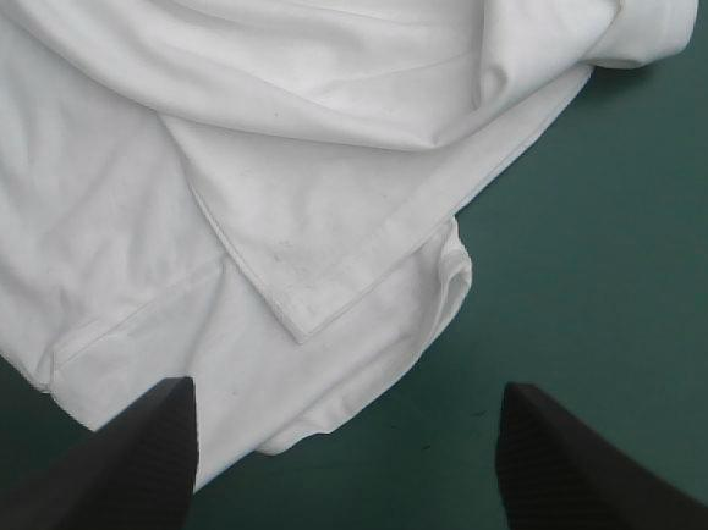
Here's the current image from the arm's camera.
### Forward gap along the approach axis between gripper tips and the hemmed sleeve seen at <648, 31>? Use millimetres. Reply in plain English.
The axial distance from the jaws to the hemmed sleeve seen at <648, 31> is 244 millimetres.

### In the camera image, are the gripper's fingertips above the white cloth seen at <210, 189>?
No.

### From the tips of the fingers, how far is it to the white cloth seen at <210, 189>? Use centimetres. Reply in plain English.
The separation between the fingertips and the white cloth seen at <210, 189> measures 23.6 centimetres.

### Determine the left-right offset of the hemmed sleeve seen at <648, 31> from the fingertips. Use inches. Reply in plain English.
The lateral offset of the hemmed sleeve seen at <648, 31> from the gripper fingertips is 6.3 inches right.

